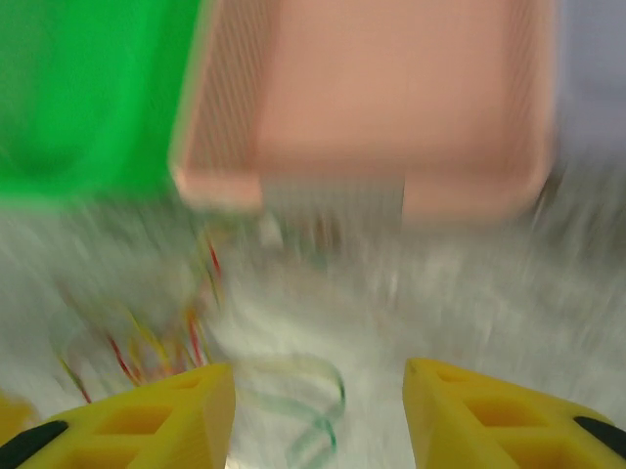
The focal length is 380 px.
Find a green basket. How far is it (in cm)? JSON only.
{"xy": [92, 70], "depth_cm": 40.8}
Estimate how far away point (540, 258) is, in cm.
24.1
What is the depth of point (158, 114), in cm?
28.8
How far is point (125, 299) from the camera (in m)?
0.33
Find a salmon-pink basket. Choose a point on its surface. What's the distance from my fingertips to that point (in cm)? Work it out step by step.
Where the fingertips would meet: pixel (318, 379), depth ≈ 9.3 cm
Salmon-pink basket: pixel (396, 107), depth ≈ 29.3 cm
Ahead = object depth − fingertip depth = 29.3 − 9.3 = 20.0 cm
Right of the fingertips ≈ 6.2 cm
Down from the fingertips ≈ -13.3 cm
Distance = √(ahead² + right² + down²) = √(20.0² + 6.2² + (-13.3)²) = 24.8 cm
